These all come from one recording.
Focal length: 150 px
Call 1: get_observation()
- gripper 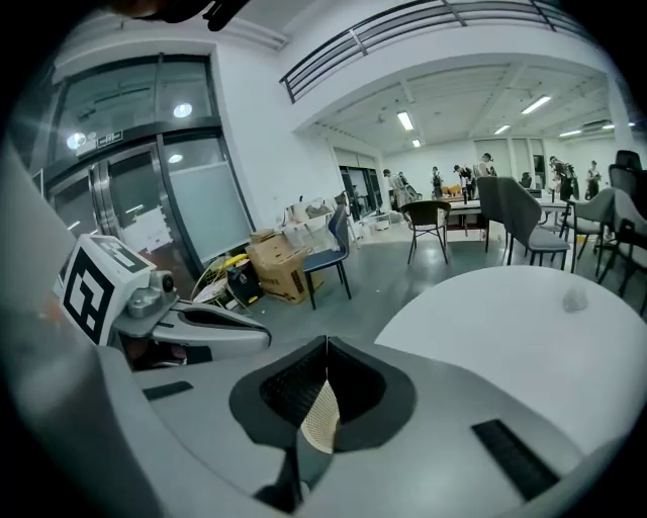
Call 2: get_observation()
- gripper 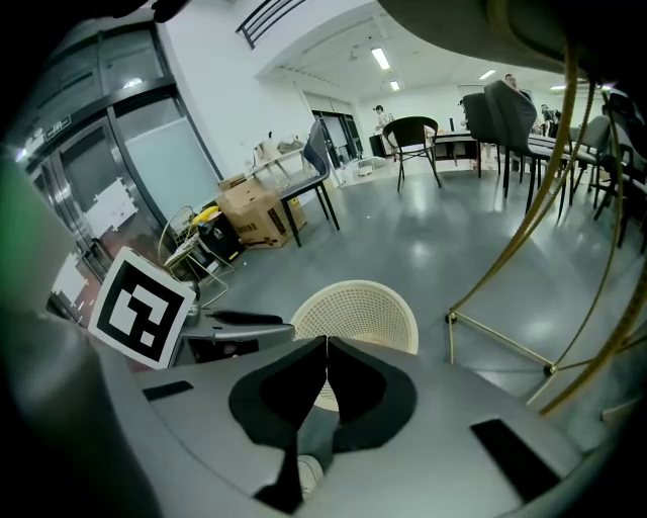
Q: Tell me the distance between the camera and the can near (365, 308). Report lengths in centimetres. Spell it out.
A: Thirty-nine centimetres.
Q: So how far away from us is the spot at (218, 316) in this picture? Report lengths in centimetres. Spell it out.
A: Fifteen centimetres.
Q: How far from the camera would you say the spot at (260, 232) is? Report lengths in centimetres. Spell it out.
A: One hundred forty-one centimetres.
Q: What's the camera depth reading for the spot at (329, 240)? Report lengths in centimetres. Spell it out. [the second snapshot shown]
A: One hundred nineteen centimetres.
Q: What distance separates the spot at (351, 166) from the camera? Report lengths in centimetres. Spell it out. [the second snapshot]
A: Four hundred seven centimetres.
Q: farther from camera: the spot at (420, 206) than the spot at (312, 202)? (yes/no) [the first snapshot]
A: No.
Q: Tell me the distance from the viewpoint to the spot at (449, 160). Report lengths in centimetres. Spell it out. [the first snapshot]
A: Four hundred six centimetres.
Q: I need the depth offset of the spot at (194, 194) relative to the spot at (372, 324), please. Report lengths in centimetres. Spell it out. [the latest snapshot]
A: One hundred eleven centimetres.
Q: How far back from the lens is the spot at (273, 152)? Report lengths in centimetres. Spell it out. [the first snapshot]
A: Two hundred eleven centimetres.
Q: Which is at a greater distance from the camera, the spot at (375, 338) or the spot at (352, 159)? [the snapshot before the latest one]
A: The spot at (352, 159).
